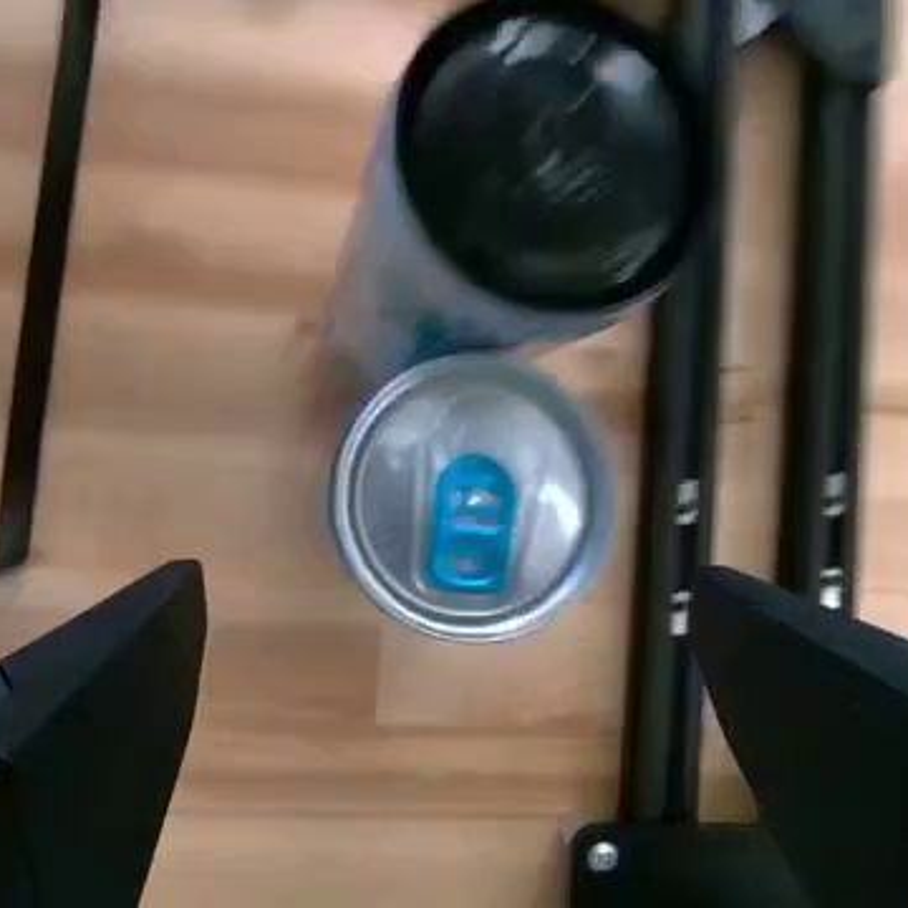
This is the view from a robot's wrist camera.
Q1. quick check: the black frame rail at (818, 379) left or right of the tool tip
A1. right

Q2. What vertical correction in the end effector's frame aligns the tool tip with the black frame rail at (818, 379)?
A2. down 0.9 inches

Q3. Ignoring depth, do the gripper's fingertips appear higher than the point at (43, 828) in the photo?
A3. yes

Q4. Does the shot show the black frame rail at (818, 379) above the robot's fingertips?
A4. yes

